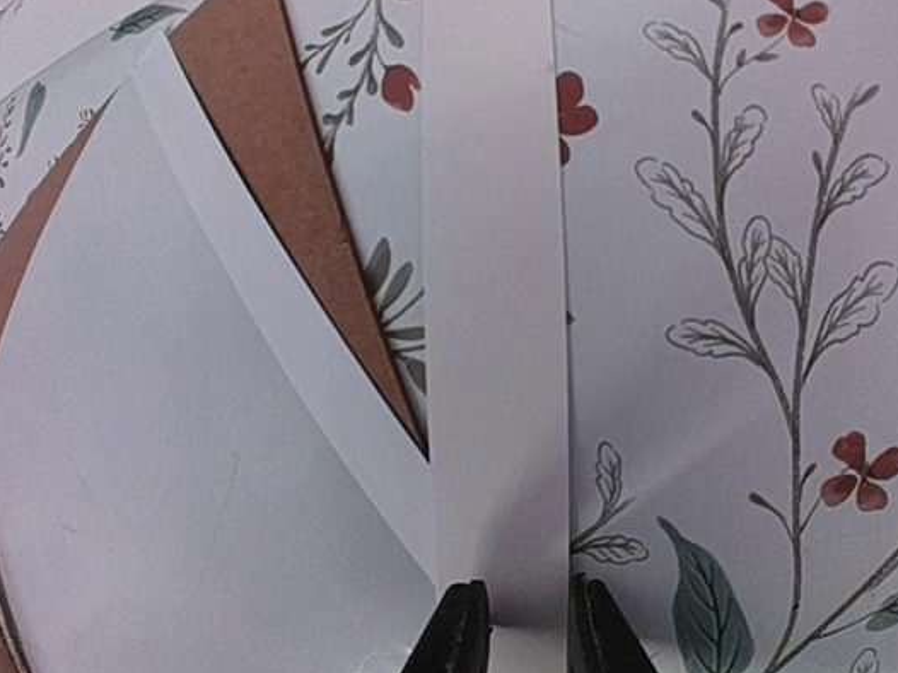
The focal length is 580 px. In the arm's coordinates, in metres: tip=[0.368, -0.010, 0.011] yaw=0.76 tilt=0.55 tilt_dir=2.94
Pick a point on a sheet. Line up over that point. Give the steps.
Sheet: at (169, 567)
Where the gripper would land: (531, 596)
Error right in the picture ≈ -0.104 m
Error up in the picture ≈ -0.017 m, ignoring height (the point only appears above the landing spot because of the viewpoint)
Picture right, in the arm's axes = (cos(yaw), sin(yaw)) = (cos(0.76), sin(0.76)) = (0.725, 0.689)
Picture up, in the arm's axes = (-sin(yaw), cos(yaw)) = (-0.689, 0.725)
Move = error right × picture right + error up × picture up = -0.104 × (0.725, 0.689) + (-0.017) × (-0.689, 0.725) = (-0.064, -0.084) m
Target = tip + move = (0.368, -0.010) + (-0.064, -0.084) = (0.304, -0.094) m
Distance to move = √((-0.064)² + (-0.084)²) = 0.106 m
Lined up to begin with (within 0.02 m)? 0.106 ≥ 0.02, so no
